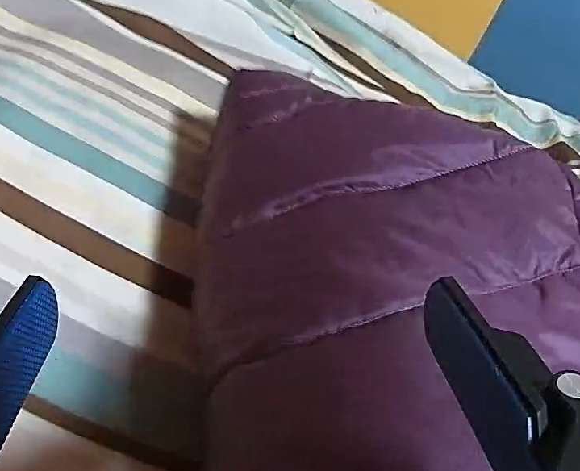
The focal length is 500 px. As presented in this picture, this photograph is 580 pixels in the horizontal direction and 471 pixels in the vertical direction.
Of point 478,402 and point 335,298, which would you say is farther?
point 335,298

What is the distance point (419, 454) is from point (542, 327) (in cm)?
7.6

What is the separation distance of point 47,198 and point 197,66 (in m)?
0.190

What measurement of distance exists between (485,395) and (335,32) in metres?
0.750

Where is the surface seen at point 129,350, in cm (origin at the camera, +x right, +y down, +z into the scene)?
(-6.9, 5.2, 20.8)

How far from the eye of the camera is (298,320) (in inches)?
6.99

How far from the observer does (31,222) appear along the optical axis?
0.707ft

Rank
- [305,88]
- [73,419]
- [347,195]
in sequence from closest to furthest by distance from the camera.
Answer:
[73,419] → [347,195] → [305,88]

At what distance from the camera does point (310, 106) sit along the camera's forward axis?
26.7 centimetres

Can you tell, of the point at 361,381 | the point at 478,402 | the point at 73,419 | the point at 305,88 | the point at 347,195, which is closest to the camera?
the point at 478,402

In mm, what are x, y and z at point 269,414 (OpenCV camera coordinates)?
(-6, 61, 161)

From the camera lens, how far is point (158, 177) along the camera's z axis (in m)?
0.275

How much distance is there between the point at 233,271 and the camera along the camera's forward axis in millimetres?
208

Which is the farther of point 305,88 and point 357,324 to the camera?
point 305,88

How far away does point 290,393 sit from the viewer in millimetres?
161

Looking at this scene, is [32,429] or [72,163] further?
[72,163]

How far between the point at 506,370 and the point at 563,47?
1.055 m

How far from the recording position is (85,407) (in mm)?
181

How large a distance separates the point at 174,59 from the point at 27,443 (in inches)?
11.66

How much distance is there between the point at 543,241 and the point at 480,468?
0.367 ft

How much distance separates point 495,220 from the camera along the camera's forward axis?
206 mm

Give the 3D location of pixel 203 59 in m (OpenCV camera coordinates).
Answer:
(-0.072, -0.147, 0.395)

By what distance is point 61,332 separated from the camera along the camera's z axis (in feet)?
0.639
